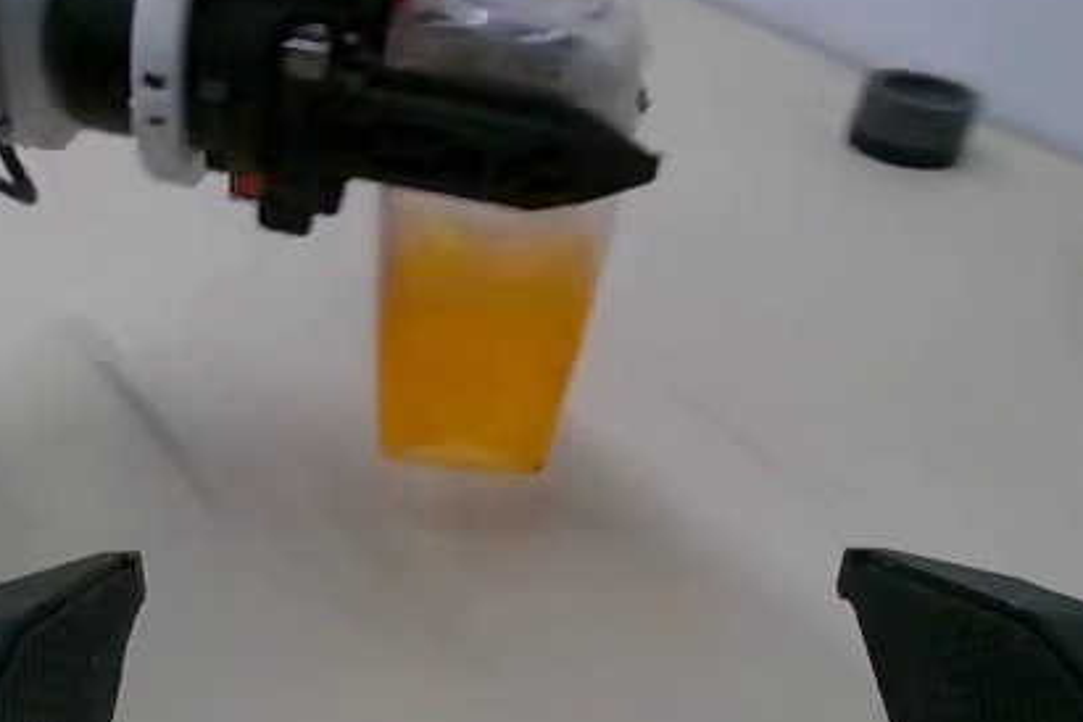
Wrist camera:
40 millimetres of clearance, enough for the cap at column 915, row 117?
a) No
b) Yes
a) No
